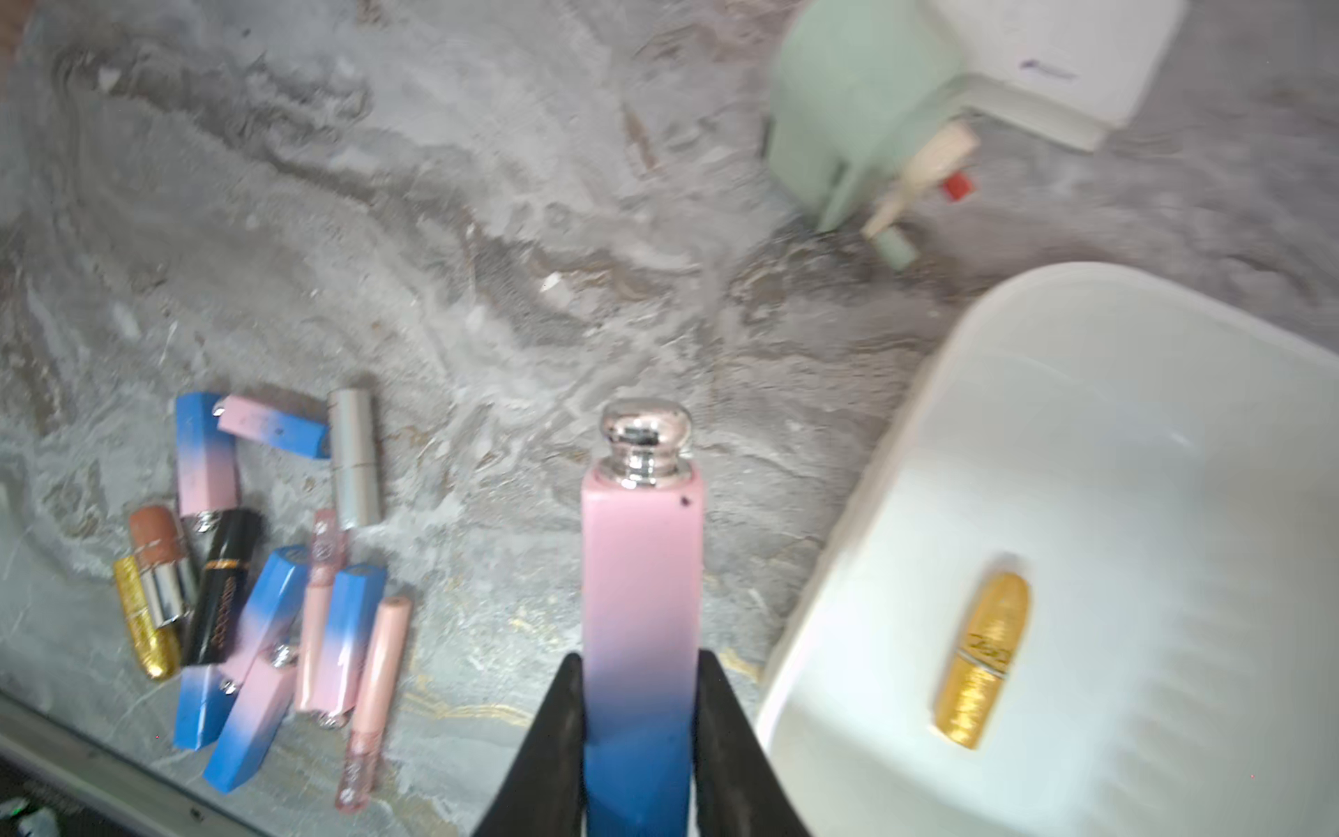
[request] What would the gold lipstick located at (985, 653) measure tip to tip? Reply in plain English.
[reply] The true length of the gold lipstick located at (985, 653), not its pixel size, is 0.08 meters.
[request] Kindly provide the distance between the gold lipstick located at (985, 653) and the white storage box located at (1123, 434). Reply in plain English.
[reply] The estimated distance from the white storage box to the gold lipstick located at (985, 653) is 0.12 meters.
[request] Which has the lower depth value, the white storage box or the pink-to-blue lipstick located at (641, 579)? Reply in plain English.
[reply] In the comparison between the white storage box and the pink-to-blue lipstick located at (641, 579), the closer to the camera is the pink-to-blue lipstick.
